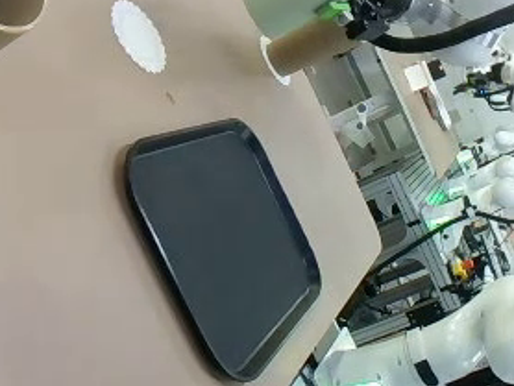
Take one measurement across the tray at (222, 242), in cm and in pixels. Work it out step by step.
Actual span ≈ 26.5 cm
Edge pixels: (173, 132), (278, 348)
Span in pixels = sqrt((278 - 173)^2 + (348 - 132)^2) = 240 px
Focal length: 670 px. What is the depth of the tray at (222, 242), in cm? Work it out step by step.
Distance = focal length * actual span / span in pixels = 670 * 26.5 / 240 = 74.0 cm
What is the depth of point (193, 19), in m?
0.88
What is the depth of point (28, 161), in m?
0.49
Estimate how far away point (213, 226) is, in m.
0.72
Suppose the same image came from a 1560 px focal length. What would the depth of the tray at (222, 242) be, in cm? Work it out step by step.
Distance = focal length * actual span / span in pixels = 1560 * 26.5 / 240 = 172.2 cm
